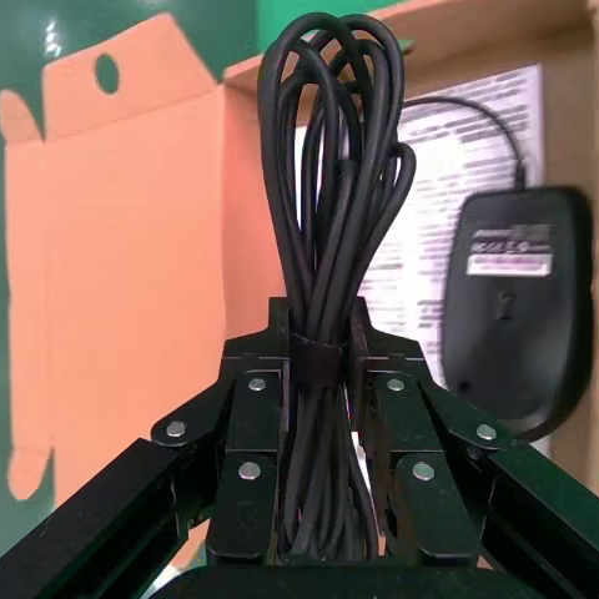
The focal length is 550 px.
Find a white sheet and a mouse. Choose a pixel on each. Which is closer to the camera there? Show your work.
White sheet: pixel (457, 151), depth ≈ 24.2 cm
Mouse: pixel (517, 312), depth ≈ 21.0 cm
Comparison: 21.0 < 24.2
Closer: mouse
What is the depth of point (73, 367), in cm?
42.3
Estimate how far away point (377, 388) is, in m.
0.120
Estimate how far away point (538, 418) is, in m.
0.202
